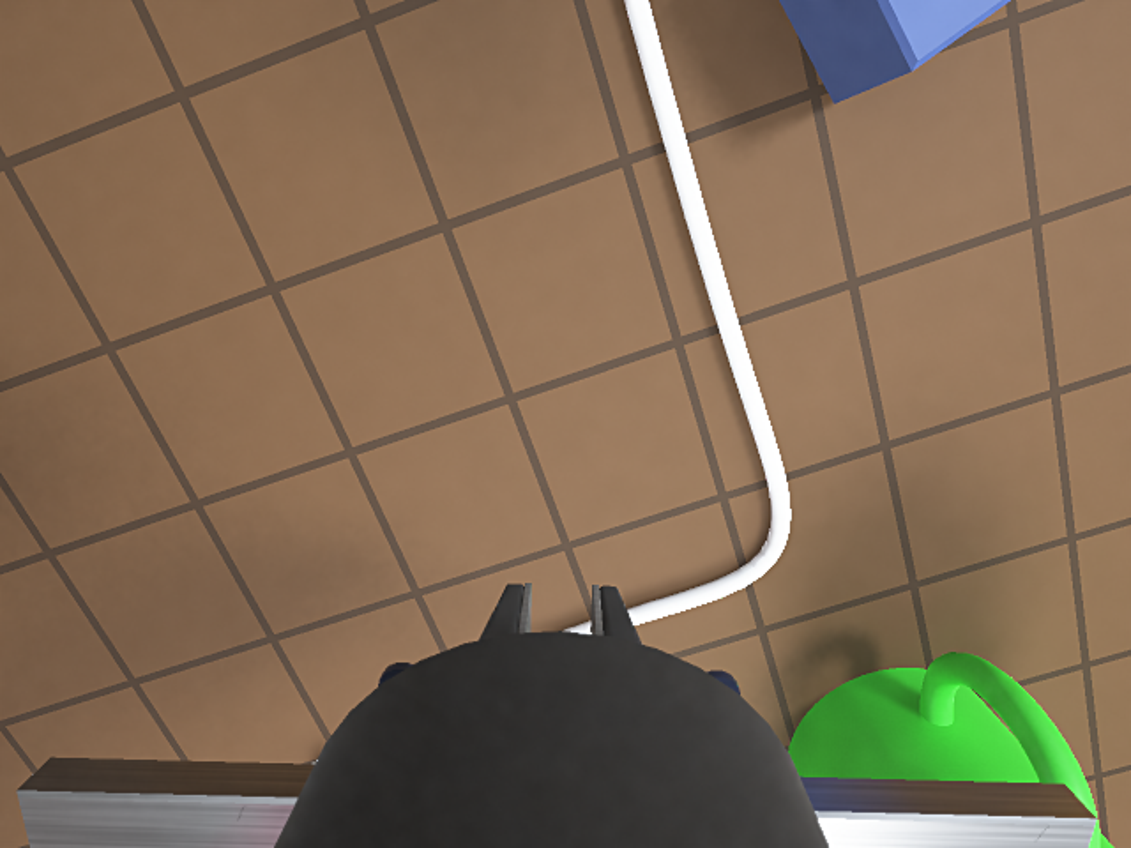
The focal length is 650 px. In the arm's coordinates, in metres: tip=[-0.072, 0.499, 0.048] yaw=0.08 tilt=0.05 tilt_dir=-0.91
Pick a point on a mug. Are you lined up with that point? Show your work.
Mug: pixel (937, 732)
Going straight down, the gripper lands at: (557, 443)
Error right in the image ~ 0.128 m
Error up in the image ~ -0.089 m
Image right, in the arm's axes = (cos(yaw), sin(yaw)) = (cos(0.08), sin(0.08)) = (0.997, 0.080)
Image up, in the arm's axes = (-sin(yaw), cos(yaw)) = (-0.080, 0.997)
Move = error right * image right + error up * image up = 0.128 * (0.997, 0.080) + (-0.089) * (-0.080, 0.997) = (0.135, -0.078) m
Target = tip + move = (-0.072, 0.499) + (0.135, -0.078) = (0.063, 0.421) m
Distance to move = sqrt(0.135**2 + (-0.078)**2) = 0.156 m
Lined up (within 0.02 m)? 0.156 >= 0.02, so no
